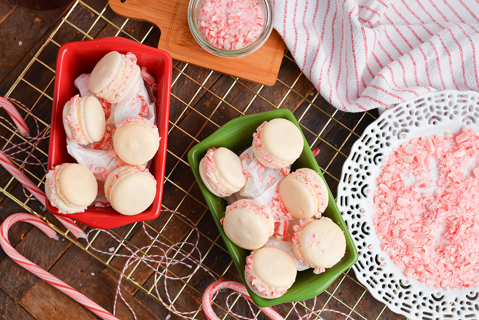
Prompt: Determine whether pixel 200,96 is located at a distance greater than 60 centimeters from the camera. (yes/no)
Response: No.

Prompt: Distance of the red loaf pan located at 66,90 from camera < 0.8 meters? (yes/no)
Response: Yes.

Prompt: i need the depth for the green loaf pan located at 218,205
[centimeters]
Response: Around 37.1 centimeters.

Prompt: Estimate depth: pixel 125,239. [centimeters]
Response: Around 41.0 centimeters.

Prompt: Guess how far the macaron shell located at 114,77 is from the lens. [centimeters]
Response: Around 33.2 centimeters.

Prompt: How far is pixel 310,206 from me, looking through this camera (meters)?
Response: Around 0.347 meters.

